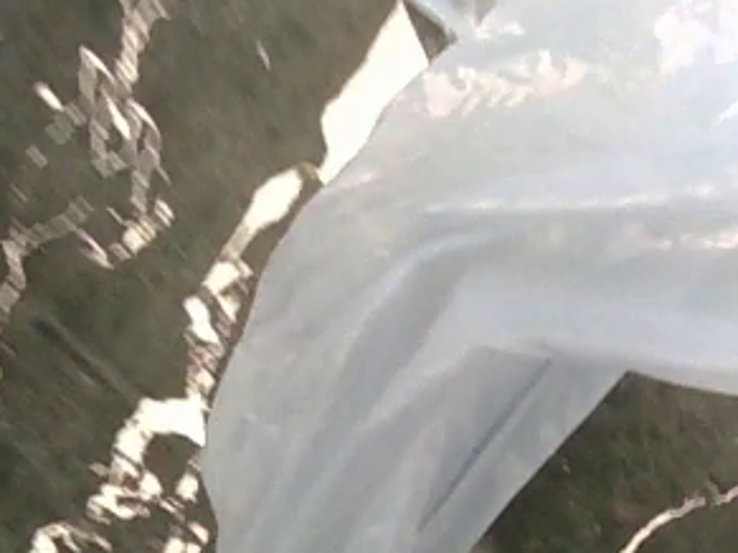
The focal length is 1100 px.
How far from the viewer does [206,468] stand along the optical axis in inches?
8.35

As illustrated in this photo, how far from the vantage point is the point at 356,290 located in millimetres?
195

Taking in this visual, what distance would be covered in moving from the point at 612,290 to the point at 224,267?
0.07 meters

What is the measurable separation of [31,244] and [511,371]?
0.324ft

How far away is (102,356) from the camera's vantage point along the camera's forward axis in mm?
220

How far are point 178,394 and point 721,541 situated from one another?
0.346 feet

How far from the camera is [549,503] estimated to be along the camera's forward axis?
7.83 inches

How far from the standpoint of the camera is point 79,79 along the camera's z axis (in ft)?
0.70

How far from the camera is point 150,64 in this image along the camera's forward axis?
8.19 inches

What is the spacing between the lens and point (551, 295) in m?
0.19

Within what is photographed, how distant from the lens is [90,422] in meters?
0.22

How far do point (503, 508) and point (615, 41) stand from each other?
8.4cm

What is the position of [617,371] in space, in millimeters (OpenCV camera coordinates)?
(43, 17, 192)

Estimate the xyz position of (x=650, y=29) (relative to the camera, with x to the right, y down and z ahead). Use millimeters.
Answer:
(45, -39, 181)

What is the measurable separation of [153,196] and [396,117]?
2.01 inches

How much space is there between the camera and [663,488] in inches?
7.60

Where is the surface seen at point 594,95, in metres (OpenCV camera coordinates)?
(0.037, -0.029, 0.184)

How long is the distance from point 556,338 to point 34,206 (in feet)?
0.35
